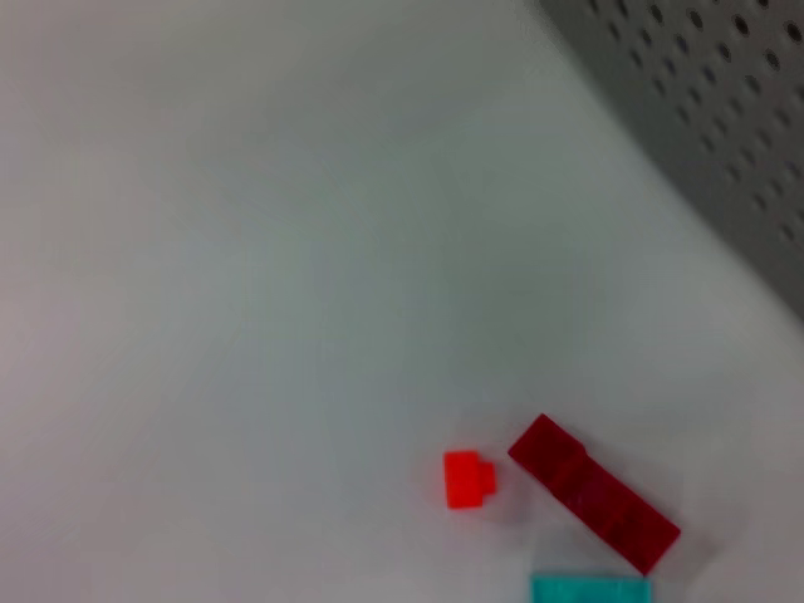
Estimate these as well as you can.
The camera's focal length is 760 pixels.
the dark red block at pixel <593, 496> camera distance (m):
0.22
